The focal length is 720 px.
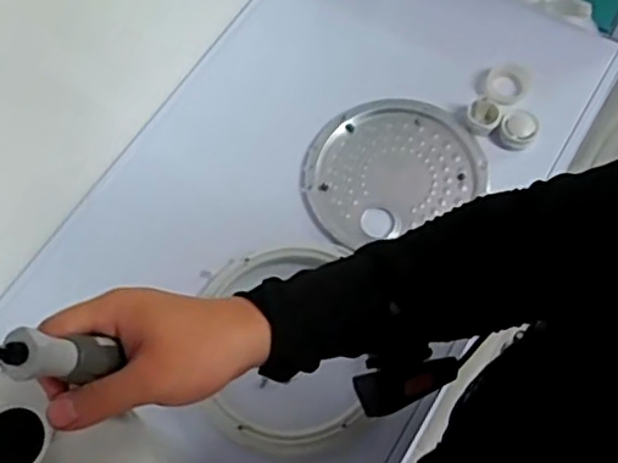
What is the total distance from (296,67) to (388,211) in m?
0.303

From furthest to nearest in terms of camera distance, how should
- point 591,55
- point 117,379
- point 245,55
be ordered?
point 245,55, point 591,55, point 117,379

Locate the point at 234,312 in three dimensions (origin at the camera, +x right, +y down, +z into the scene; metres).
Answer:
(-0.045, 0.049, 0.439)

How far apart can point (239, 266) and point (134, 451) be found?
0.879 feet

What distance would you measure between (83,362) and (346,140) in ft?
1.399

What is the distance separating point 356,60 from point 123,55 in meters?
0.300

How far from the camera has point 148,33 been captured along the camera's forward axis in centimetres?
94.3

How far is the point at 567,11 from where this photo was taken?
4.998 ft

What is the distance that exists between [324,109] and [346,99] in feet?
0.113

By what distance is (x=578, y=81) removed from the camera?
0.835 metres

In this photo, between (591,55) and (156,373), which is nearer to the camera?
(156,373)

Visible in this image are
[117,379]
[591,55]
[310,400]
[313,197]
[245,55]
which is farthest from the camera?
[245,55]

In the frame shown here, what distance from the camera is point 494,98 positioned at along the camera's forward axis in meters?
0.769

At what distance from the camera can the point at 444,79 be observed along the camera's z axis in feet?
2.964

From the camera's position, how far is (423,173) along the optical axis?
2.455 feet

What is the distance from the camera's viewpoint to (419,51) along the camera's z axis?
889mm

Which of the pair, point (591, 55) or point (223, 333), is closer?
point (223, 333)

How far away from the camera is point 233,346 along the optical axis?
16.63 inches

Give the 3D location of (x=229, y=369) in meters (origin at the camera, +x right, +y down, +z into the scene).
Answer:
(-0.046, 0.080, 0.421)

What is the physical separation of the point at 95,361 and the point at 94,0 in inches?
24.84

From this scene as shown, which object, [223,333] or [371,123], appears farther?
[371,123]

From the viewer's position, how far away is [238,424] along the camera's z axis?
0.628m

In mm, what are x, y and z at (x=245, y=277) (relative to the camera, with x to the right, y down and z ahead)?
(-60, 44, 694)
